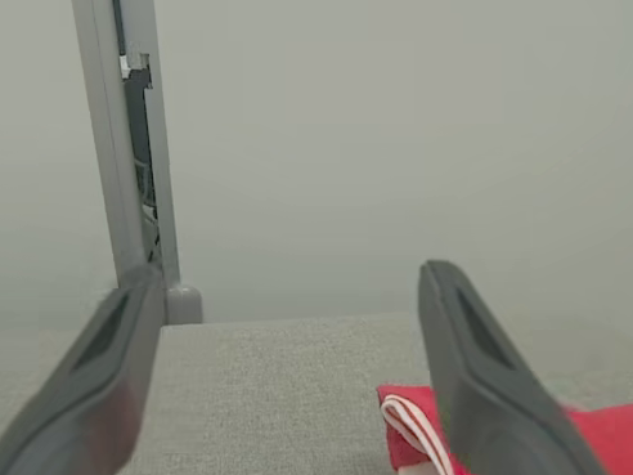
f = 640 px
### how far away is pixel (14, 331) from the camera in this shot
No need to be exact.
I'd say 71 cm.

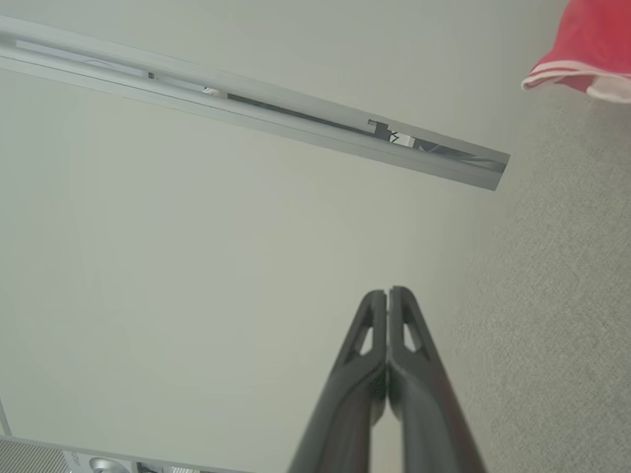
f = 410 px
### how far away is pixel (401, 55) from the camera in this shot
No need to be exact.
I'd say 65 cm.

